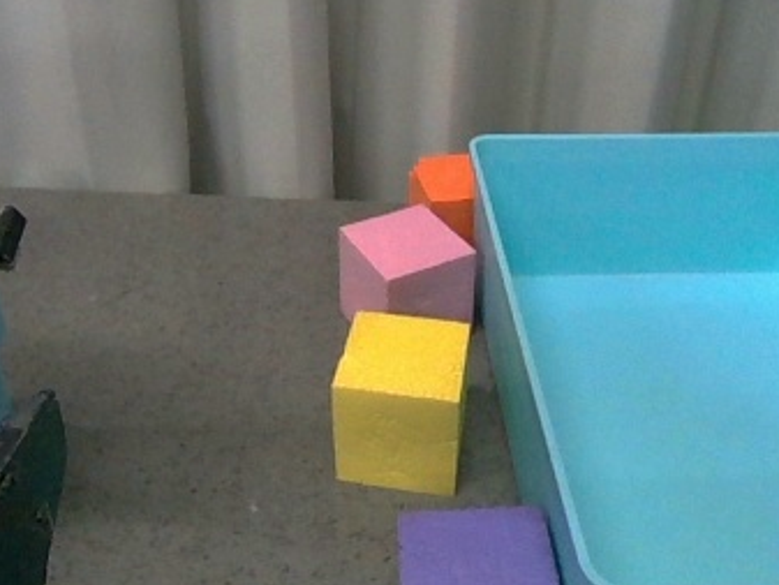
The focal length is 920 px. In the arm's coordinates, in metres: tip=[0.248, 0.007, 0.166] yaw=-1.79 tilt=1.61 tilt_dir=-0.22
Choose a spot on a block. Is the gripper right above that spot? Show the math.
Block: pixel (477, 569)
Where the gripper would land: below the picture
Gap right in the picture ≈ 0.035 m
Gap up in the picture ≈ 0.162 m
Picture right, in the arm's axes = (cos(yaw), sin(yaw)) = (cos(-1.79), sin(-1.79)) = (-0.217, -0.976)
Picture up, in the arm's axes = (-sin(yaw), cos(yaw)) = (0.976, -0.217)
Move = gap right * picture right + gap up * picture up = 0.035 * (-0.217, -0.976) + 0.162 * (0.976, -0.217) = (0.151, -0.069) m
New position = tip + move = (0.248, 0.007) + (0.151, -0.069) = (0.399, -0.062) m
Length of the move = sqrt(0.151^2 + (-0.069)^2) = 0.166 m
Lined up (within 0.02 m)? 0.166 >= 0.02, so no
